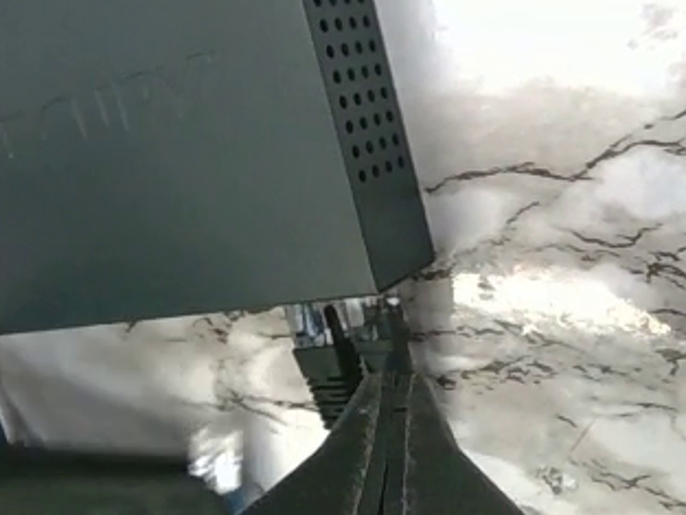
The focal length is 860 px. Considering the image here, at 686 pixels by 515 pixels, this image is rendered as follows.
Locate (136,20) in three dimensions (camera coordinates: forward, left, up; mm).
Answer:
(189, 43, 50)

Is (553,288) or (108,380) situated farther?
(108,380)

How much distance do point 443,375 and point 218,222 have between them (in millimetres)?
62

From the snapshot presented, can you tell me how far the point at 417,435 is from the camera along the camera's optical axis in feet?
0.37

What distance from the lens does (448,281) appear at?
0.631ft

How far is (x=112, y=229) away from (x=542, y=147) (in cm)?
10.4

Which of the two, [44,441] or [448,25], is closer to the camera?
[448,25]

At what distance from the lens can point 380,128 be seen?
0.18m

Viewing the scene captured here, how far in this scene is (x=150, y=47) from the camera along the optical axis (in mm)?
189

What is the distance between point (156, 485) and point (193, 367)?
36mm

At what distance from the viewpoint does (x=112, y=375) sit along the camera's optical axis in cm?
27.0

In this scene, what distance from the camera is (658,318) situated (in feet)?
0.55

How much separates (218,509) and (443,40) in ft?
0.45

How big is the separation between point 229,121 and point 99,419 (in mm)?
138

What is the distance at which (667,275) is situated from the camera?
0.536 feet

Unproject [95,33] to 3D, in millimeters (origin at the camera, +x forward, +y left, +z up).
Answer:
(197, 54, 49)

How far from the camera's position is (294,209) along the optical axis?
179mm

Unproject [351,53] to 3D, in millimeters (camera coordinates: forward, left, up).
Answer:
(174, -2, 41)

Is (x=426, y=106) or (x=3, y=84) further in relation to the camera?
(x=3, y=84)

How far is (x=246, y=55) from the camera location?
17.5 centimetres

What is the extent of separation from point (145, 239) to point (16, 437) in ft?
0.46

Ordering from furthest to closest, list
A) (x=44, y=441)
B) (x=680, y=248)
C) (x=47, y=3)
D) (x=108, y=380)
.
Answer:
(x=44, y=441) > (x=108, y=380) > (x=47, y=3) > (x=680, y=248)

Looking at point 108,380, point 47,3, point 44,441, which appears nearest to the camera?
point 47,3
